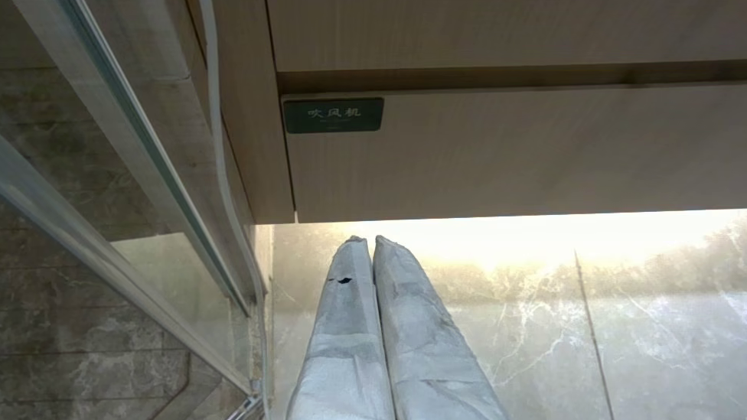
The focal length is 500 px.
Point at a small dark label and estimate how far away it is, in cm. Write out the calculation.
Position in the image: (334, 115)
Endpoints: (283, 117), (382, 113)
Size in pixels = sqrt((382 - 283)**2 + (117 - 113)**2) = 99 px
True size ~ 9.2 cm
Depth = focal length * true size / size in pixels = 500 * 9.2 / 99 = 46.5 cm
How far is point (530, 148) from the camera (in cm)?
54.1
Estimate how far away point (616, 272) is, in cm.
90.2
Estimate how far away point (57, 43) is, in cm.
23.0
